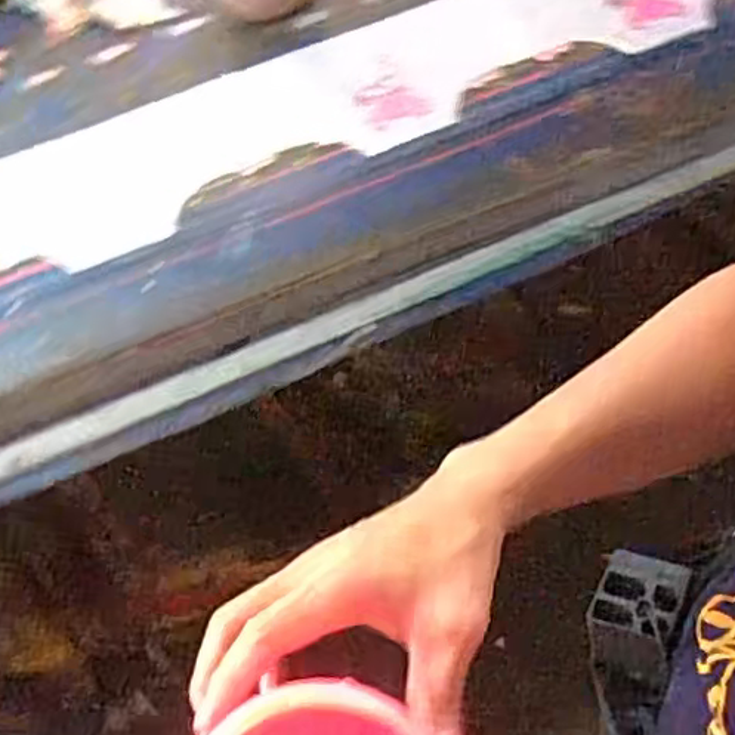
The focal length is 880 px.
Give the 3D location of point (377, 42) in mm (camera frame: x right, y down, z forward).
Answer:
(12, -307, 861)

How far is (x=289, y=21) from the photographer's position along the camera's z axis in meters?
0.90

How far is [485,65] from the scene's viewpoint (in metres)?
0.85

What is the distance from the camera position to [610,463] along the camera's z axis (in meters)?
0.44

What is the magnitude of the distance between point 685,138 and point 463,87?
0.683 feet

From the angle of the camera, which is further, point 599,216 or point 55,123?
point 55,123

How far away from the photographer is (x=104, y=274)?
76.8cm

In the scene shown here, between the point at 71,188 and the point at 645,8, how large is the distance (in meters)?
0.56

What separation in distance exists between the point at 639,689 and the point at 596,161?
0.45 m

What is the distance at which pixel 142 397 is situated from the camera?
71.9 cm

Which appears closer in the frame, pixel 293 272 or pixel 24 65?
pixel 293 272

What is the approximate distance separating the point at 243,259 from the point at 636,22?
442 mm

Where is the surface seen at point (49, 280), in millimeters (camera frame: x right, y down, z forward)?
(-268, -72, 766)

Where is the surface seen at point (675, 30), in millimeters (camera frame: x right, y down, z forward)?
(295, -319, 848)

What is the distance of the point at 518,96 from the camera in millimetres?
825

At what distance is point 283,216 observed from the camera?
2.569 feet

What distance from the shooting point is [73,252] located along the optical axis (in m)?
0.78

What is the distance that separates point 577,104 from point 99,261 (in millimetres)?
450

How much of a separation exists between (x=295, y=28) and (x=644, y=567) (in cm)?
62.0

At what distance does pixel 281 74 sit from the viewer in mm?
853
